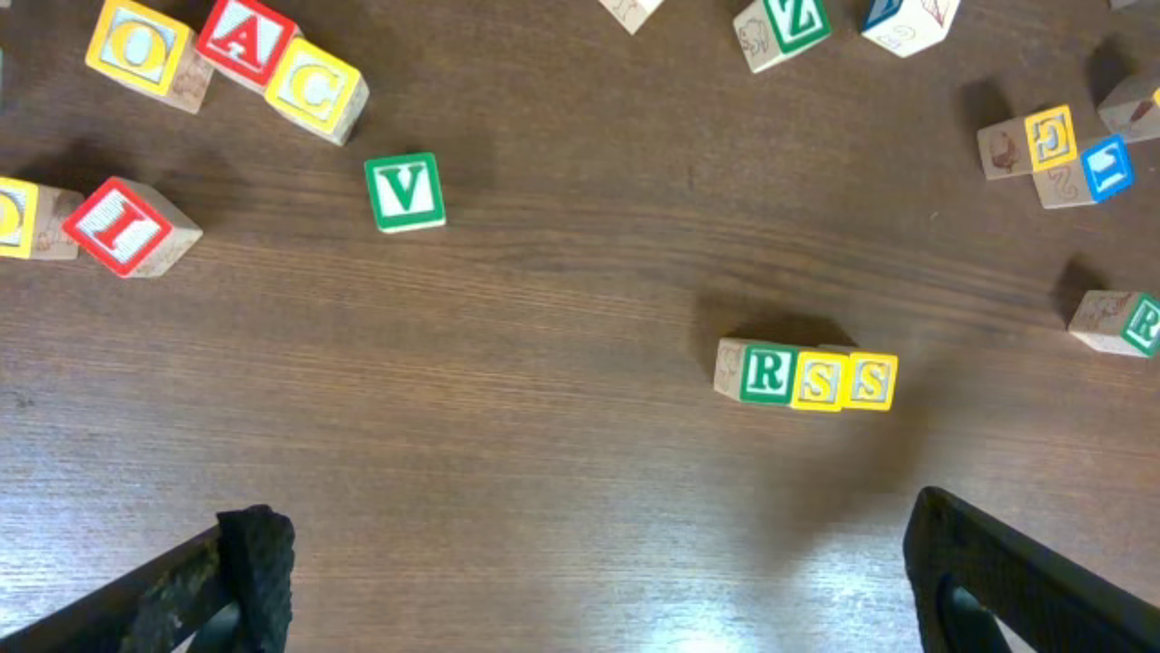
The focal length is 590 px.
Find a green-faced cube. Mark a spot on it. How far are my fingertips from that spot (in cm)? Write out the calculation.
Where the fingertips would meet: at (575, 536), depth ≈ 9.5 cm
Green-faced cube: at (401, 175), depth ≈ 25.7 cm
Ahead = object depth - fingertip depth = 25.7 - 9.5 = 16.2 cm
Right of the fingertips ≈ -7.8 cm
Down from the fingertips ≈ -10.0 cm
Straight-line distance = √(ahead² + right² + down²) = √(16.2² + (-7.8)² + (-10.0)²) = 20.6 cm
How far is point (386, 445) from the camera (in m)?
0.30
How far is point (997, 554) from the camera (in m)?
0.07
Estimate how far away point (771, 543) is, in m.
0.35
